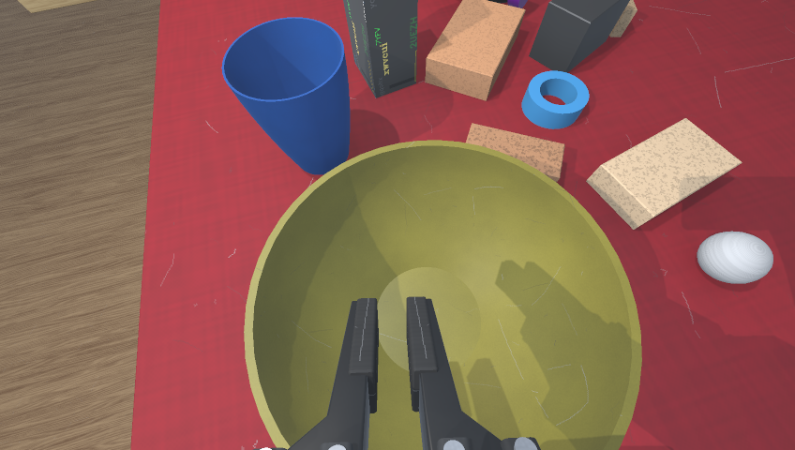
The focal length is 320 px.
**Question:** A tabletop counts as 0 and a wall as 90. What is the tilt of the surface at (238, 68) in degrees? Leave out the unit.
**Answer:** 86

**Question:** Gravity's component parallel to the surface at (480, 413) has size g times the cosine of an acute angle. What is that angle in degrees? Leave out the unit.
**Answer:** 43

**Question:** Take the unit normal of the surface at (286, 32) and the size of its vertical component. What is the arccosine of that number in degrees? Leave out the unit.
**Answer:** 87

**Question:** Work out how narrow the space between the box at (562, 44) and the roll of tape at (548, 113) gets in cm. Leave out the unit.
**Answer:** 1.8

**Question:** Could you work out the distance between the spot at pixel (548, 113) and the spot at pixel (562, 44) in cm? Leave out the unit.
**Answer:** 7.7

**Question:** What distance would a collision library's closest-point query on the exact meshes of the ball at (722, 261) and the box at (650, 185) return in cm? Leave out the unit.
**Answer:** 3.0

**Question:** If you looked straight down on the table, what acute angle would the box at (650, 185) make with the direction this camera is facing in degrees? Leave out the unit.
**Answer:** 66

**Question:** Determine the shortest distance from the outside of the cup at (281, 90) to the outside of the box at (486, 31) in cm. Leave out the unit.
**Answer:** 9.5

